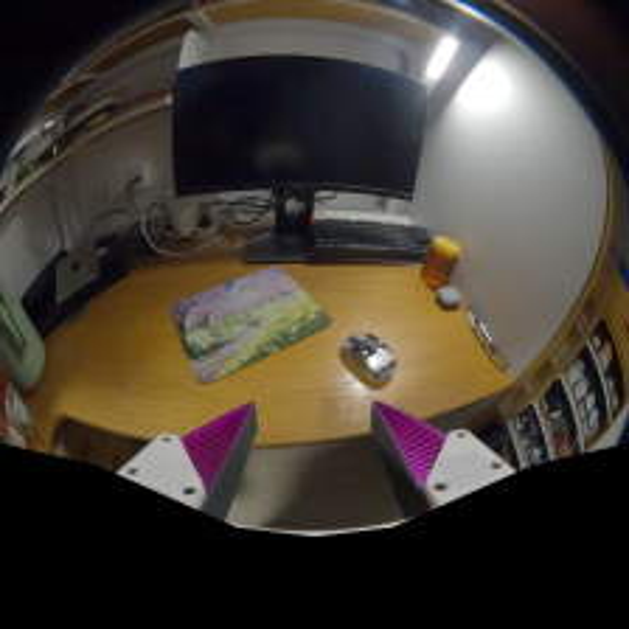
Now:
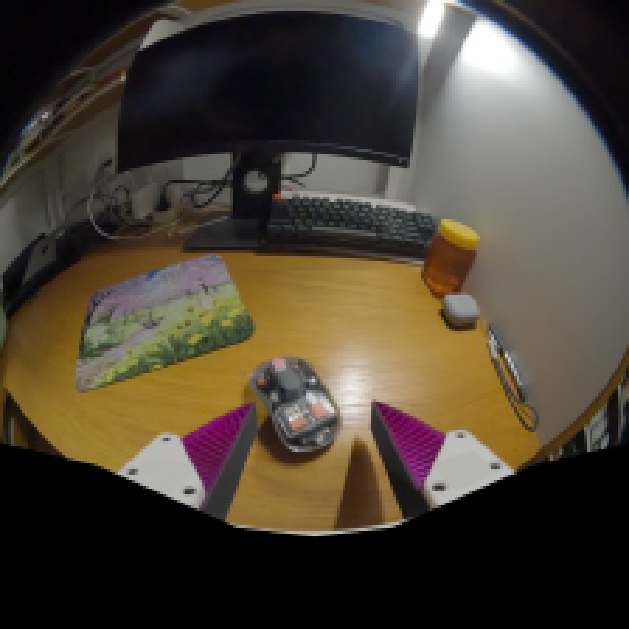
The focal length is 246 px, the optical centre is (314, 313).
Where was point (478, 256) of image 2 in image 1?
[460, 261]
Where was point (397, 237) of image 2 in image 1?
[402, 248]
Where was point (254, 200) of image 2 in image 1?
[293, 220]
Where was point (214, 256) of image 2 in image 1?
[276, 269]
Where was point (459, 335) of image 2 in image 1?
[448, 313]
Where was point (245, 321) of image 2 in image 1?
[323, 314]
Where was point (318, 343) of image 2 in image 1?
[370, 324]
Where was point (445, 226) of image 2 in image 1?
[437, 242]
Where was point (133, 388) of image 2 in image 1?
[260, 369]
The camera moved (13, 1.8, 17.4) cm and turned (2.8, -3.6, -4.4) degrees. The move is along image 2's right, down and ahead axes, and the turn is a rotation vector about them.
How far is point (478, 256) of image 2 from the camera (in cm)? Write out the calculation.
Same point in image 1: (460, 261)
Lens distortion: too large to triangulate
Estimated depth ≈ 34.9 cm
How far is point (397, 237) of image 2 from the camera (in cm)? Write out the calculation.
Same point in image 1: (402, 248)
Lens distortion: too large to triangulate
Estimated depth ≈ 42.3 cm
